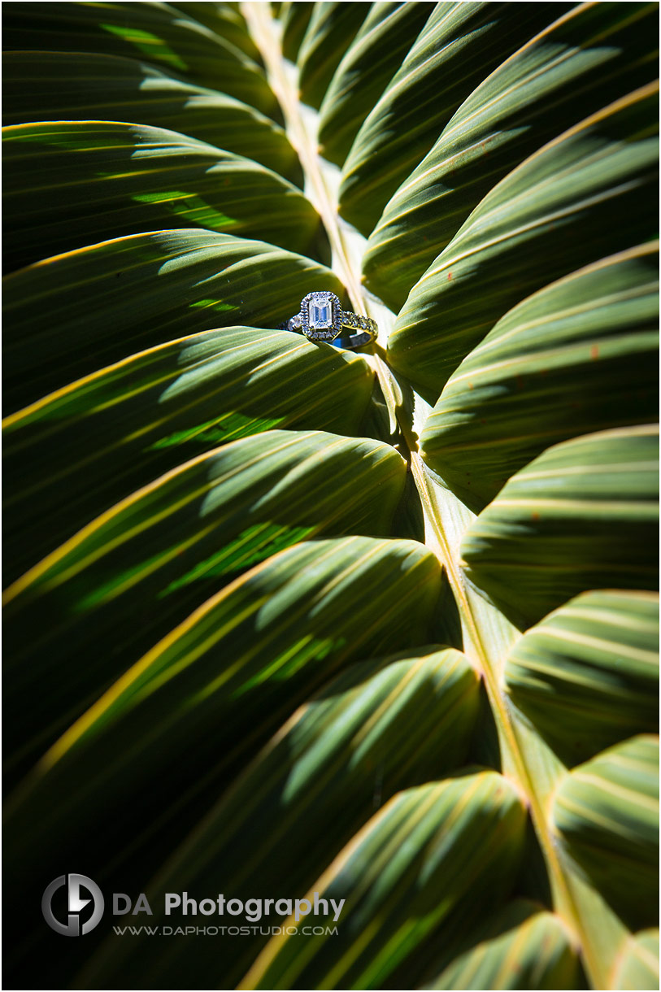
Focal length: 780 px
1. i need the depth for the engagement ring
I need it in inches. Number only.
7.3
